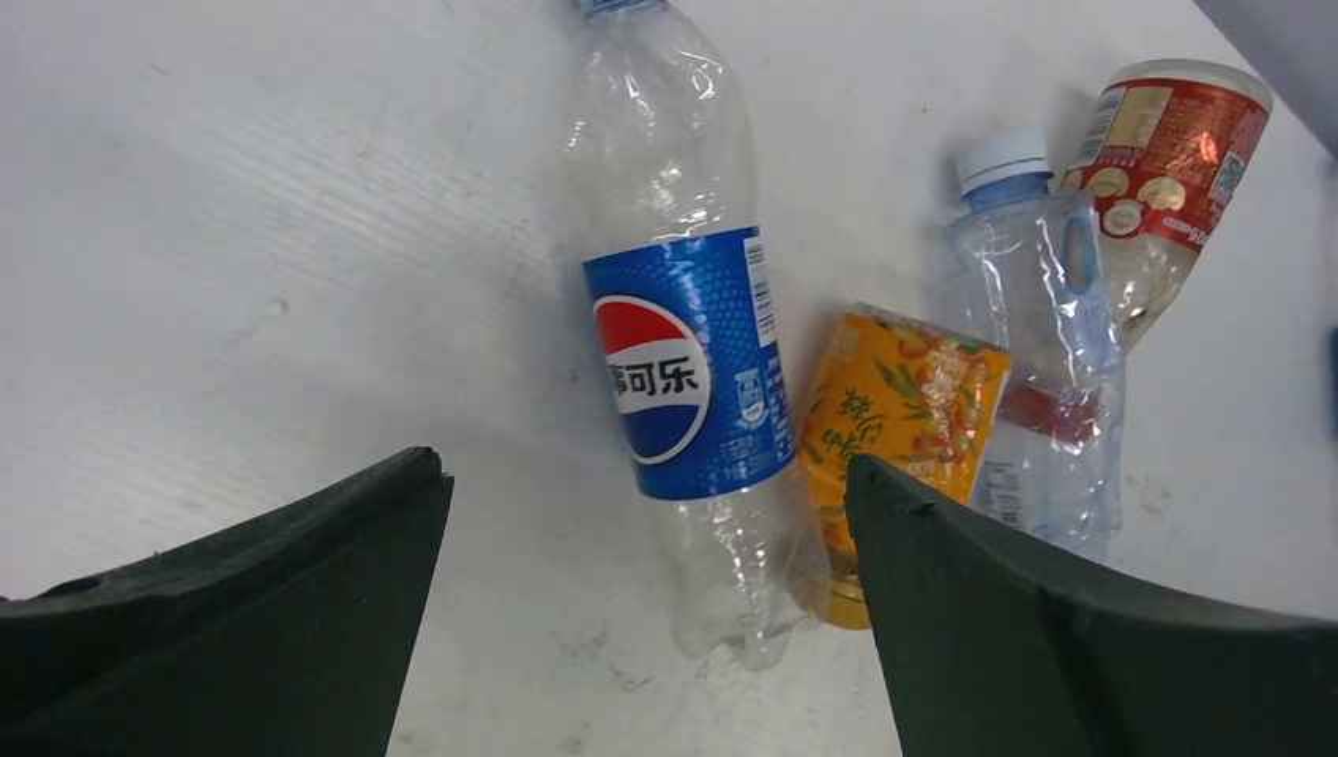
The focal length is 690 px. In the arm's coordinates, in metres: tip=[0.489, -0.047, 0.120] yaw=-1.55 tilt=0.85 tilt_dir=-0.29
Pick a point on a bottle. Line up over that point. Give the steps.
Bottle: pixel (661, 172)
Spot straight below the gripper: (560, 409)
Offset right in the image ≈ 0.022 m
Offset up in the image ≈ 0.075 m
Image right, in the arm's axes = (cos(yaw), sin(yaw)) = (cos(-1.55), sin(-1.55)) = (0.021, -1.000)
Image up, in the arm's axes = (-sin(yaw), cos(yaw)) = (1.000, 0.021)
Move = offset right × image right + offset up × image up = 0.022 × (0.021, -1.000) + 0.075 × (1.000, 0.021) = (0.075, -0.020) m
Target = tip + move = (0.489, -0.047) + (0.075, -0.020) = (0.564, -0.067) m
Distance to move = √(0.075² + (-0.020)²) = 0.078 m
Lined up before moving (within 0.02 m)? 0.078 ≥ 0.02, so no
